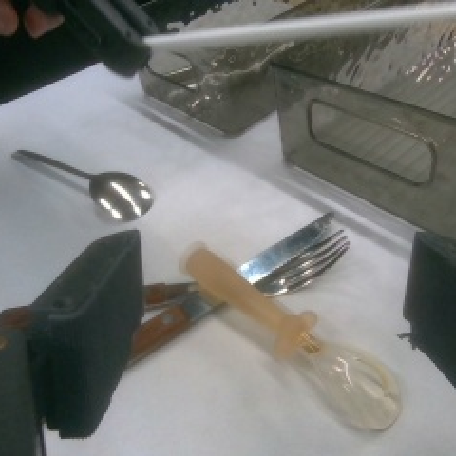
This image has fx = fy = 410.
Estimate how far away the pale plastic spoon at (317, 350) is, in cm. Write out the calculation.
Physical size ≈ 12.0 cm
Endpoints: (210, 252), (394, 420)
Apparent size = √((394 - 210)² + (420 - 252)²) = 249 px
Depth = focal length × physical size / apparent size = 410 × 12.0 / 249 = 19.8 cm
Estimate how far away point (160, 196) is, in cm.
30.6
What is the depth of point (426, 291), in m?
0.091
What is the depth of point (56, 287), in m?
0.074
